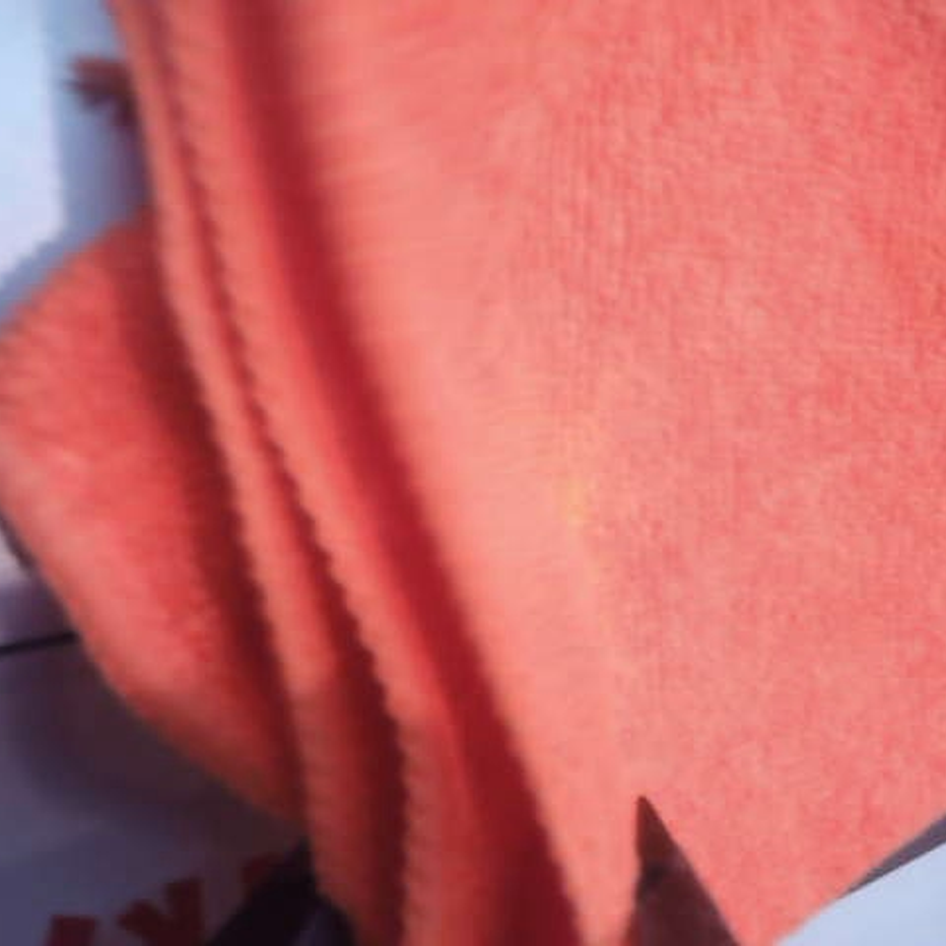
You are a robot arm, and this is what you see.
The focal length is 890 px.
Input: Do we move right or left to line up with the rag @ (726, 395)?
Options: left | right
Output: right
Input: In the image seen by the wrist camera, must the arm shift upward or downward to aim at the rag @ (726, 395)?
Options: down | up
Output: up
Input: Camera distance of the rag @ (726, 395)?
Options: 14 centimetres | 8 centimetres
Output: 14 centimetres
